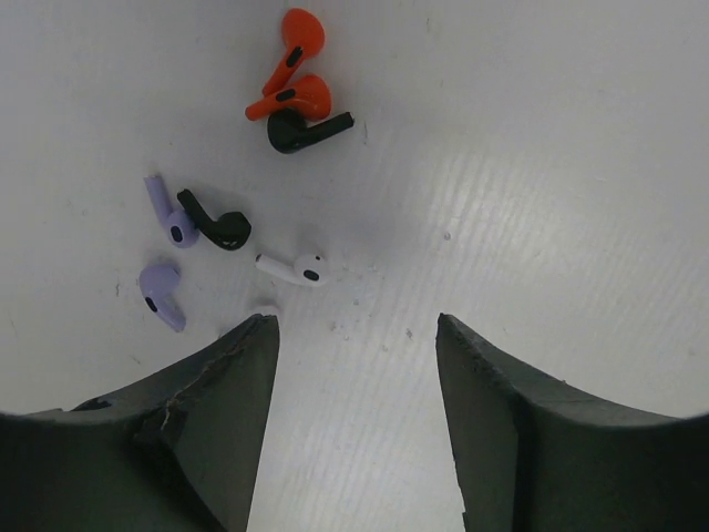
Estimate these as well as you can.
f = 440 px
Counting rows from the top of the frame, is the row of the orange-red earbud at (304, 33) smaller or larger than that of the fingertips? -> smaller
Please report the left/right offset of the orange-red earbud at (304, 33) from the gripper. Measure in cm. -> left: 1.9 centimetres
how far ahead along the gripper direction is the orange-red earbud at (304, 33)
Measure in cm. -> approx. 7.9 centimetres
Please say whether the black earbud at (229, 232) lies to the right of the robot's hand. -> no
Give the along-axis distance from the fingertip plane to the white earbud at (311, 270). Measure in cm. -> approx. 3.8 centimetres
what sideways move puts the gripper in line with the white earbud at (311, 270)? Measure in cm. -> left: 1.9 centimetres
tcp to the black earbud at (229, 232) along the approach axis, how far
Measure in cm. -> approx. 4.1 centimetres
